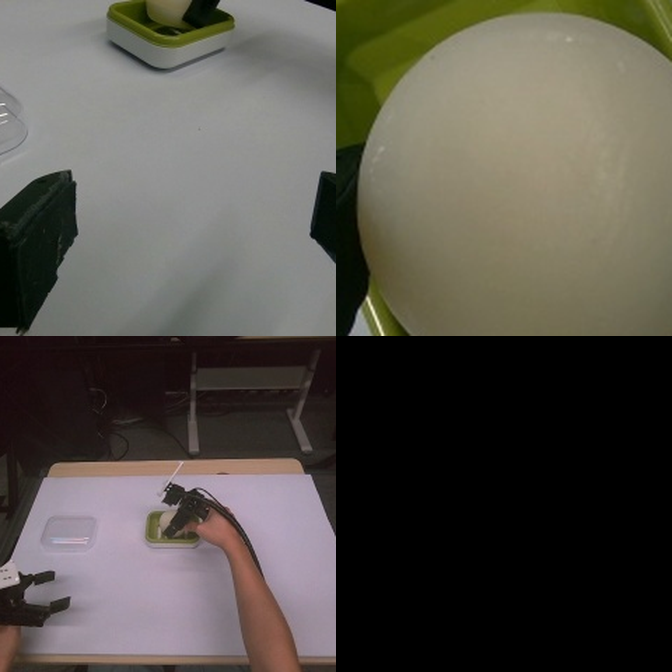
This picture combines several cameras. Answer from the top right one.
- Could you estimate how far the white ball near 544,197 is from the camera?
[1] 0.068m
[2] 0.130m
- [1]
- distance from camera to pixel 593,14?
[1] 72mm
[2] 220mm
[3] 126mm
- [3]
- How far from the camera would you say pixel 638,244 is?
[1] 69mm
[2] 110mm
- [1]
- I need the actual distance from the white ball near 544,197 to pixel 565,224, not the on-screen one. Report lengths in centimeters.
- 0.5cm
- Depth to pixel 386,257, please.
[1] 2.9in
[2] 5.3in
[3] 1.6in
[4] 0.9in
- [1]
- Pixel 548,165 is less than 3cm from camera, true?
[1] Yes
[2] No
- [2]
